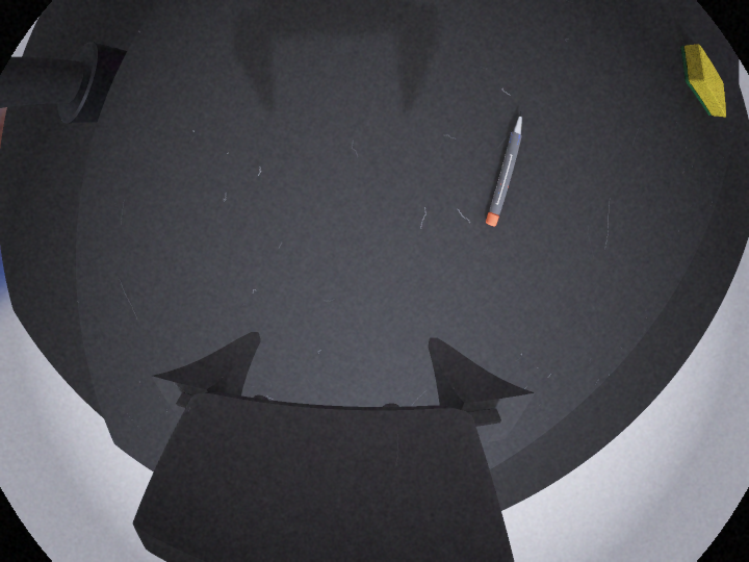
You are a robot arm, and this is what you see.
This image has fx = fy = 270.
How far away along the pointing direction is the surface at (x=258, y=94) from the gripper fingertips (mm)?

86 millimetres

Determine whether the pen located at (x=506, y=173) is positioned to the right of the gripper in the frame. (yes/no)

yes

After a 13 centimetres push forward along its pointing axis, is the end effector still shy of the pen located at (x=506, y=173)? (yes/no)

no

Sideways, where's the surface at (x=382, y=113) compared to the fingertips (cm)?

right by 2.1 centimetres

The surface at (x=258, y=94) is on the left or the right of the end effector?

left

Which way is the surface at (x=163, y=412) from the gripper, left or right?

left

